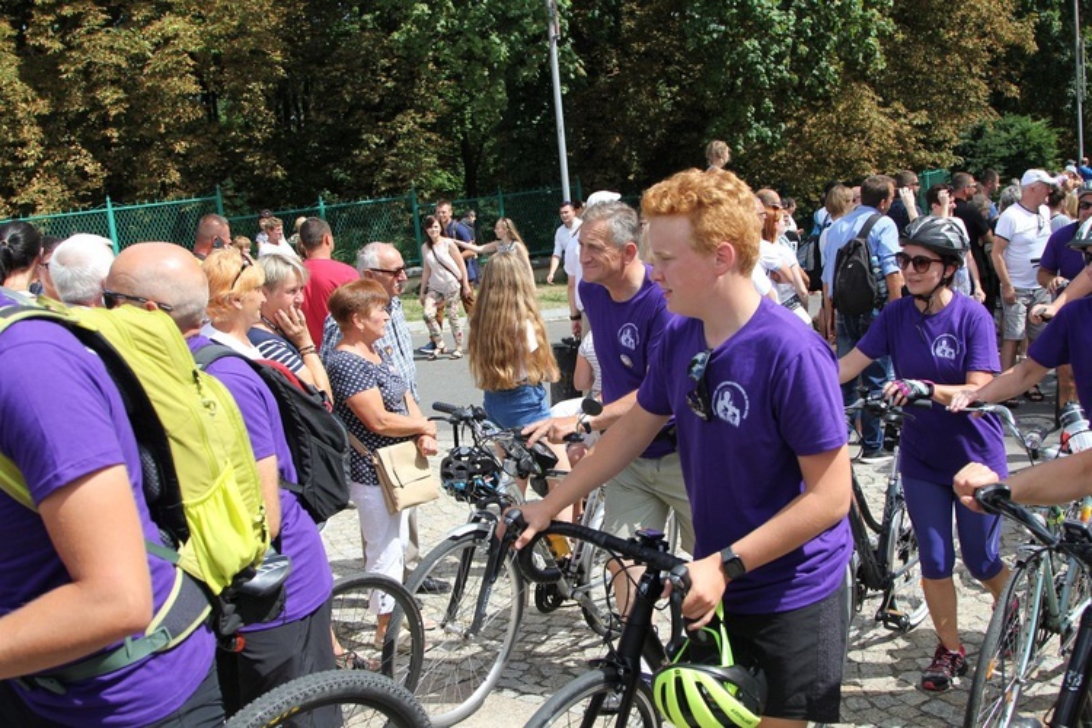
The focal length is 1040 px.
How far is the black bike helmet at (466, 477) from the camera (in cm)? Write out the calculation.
Opposite edges: (440, 471), (501, 471)
Actual size ≈ 27.2 cm
Size in the image = 501 - 440 = 61 px
Depth = focal length · actual size / size in the image = 1040 · 27.2 / 61 = 463.7 cm
